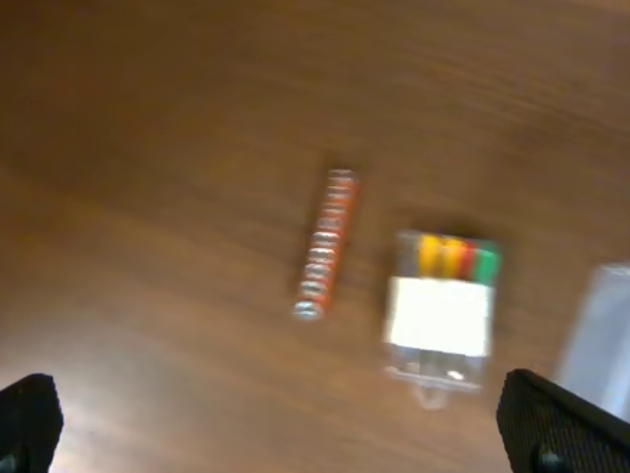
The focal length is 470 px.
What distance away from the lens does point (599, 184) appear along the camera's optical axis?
364 mm

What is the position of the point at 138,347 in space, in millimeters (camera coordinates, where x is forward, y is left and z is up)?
(390, 152, -95)

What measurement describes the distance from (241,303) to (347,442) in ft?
0.457

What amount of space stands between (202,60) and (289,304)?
0.221 meters

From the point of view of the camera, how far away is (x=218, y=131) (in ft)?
1.281

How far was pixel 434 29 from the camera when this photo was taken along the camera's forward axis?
378 millimetres

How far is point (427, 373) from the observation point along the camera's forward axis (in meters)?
0.369

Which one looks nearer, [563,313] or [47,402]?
[47,402]

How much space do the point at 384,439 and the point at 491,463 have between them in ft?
0.269

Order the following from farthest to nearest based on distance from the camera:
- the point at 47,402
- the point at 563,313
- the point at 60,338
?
the point at 60,338 > the point at 563,313 > the point at 47,402

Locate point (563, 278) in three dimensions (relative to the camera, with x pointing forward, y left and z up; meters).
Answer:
(0.364, -0.188, -0.032)

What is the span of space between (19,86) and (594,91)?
48.9 cm

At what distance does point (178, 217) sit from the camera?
1.282 feet

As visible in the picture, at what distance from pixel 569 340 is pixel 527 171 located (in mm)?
132

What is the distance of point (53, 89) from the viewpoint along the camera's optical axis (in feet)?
1.328

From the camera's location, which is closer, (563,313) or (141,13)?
(563,313)

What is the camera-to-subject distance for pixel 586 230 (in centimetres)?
36.4

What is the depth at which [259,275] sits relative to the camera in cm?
38.3

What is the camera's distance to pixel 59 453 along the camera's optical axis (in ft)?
1.288

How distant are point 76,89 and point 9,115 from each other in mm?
70

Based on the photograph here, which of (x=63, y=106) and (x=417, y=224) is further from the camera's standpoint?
(x=63, y=106)

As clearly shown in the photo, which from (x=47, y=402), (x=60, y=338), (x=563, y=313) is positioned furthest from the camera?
(x=60, y=338)

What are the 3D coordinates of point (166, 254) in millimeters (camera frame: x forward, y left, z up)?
(390, 127, -15)
